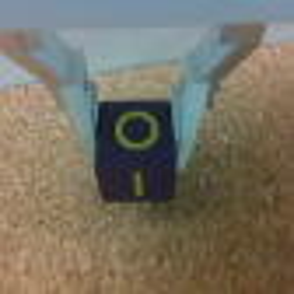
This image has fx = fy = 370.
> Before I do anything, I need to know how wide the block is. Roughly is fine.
4 centimetres
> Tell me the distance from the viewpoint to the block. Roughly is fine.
17 centimetres
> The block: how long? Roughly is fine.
5 centimetres
